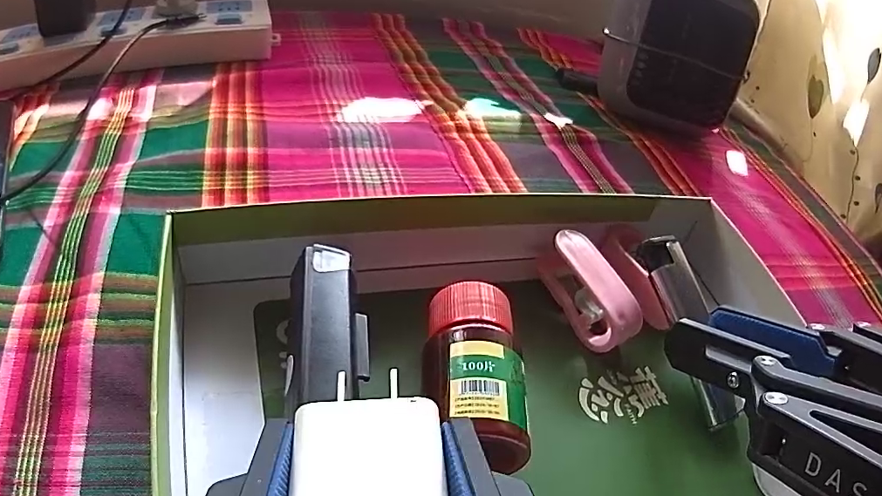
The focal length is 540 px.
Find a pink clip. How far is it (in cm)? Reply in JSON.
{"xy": [598, 292], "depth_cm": 18.2}
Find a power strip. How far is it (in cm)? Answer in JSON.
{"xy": [105, 48], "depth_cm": 30.4}
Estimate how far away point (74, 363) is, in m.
0.164
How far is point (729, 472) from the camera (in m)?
0.159
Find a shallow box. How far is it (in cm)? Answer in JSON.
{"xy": [436, 214], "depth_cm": 19.2}
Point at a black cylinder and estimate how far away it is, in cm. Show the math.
Location: (327, 314)
Endpoints: (287, 330), (361, 333)
Size in pixels = √((361 − 287)² + (333 − 330)²) = 74 px
True size ≈ 2.1 cm
Distance from the camera = focal length × true size ÷ size in pixels = 540 × 2.1 ÷ 74 = 15.3 cm
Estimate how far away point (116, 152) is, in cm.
25.1
